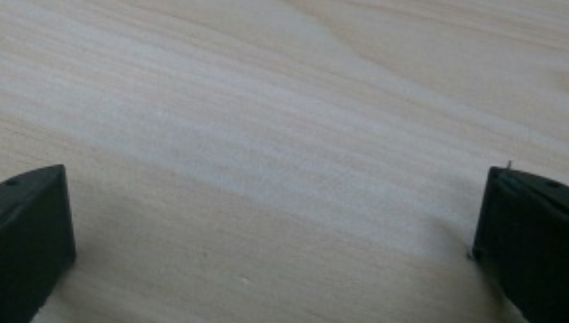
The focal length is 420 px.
| lens-to-point at 45,14 distance (centimetres) | 12.3 |
| depth at the point at 155,242 (centimetres) | 9.6 |
| 3D distance between the point at 45,14 and the point at 219,20 (centimetres) | 5.5 |
| depth diff the point at 219,20 - the point at 95,194 (centimetres) | 2.8 |
| measured depth of the point at 217,16 (centimetres) | 12.8 |
| sensor-to-point at 113,49 distance (centimetres) | 11.9 |
